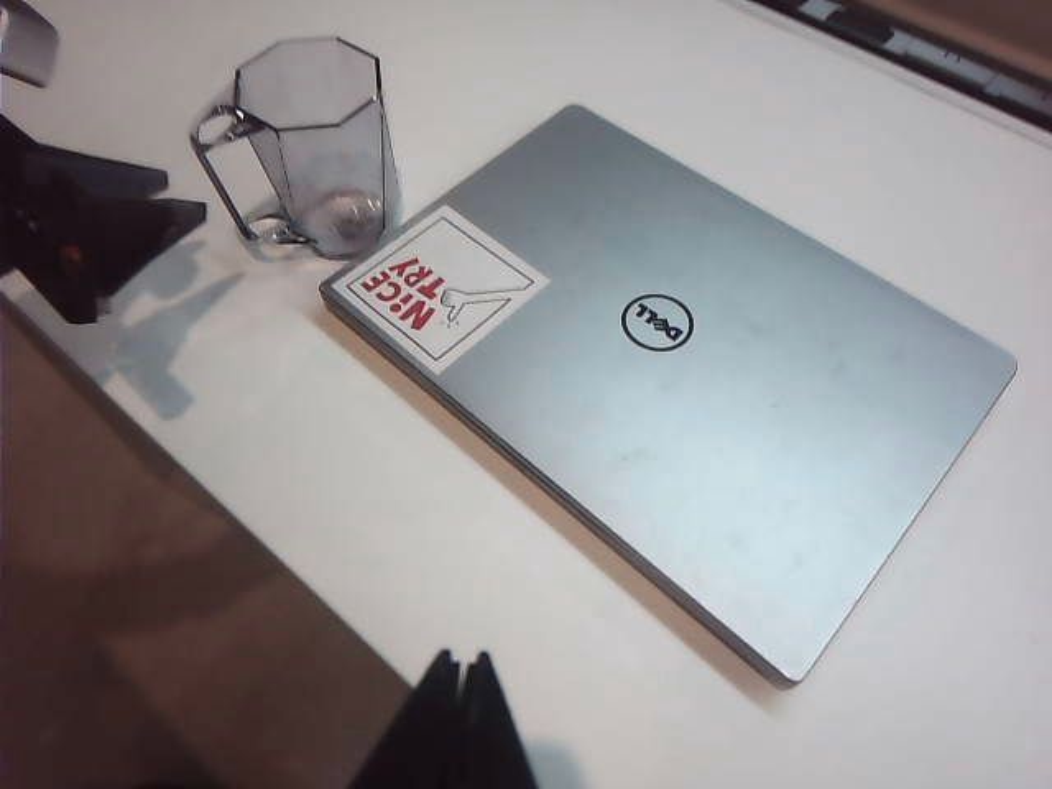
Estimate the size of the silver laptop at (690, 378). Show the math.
Physical span ≈ 31.9 cm
Edges: (437, 201), (906, 528)
Span in the image = √((906 − 437)² + (528 − 201)²) = 572 px
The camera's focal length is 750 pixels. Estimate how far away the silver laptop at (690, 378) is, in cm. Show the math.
Distance = focal length × physical span ÷ span in the image = 750 × 31.9 ÷ 572 = 41.8 cm
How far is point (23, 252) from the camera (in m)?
0.314
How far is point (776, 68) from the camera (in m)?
0.571
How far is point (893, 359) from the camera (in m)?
0.405
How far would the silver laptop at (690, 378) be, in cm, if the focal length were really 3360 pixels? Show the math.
Distance = focal length × physical span ÷ span in the image = 3360 × 31.9 ÷ 572 = 187.4 cm
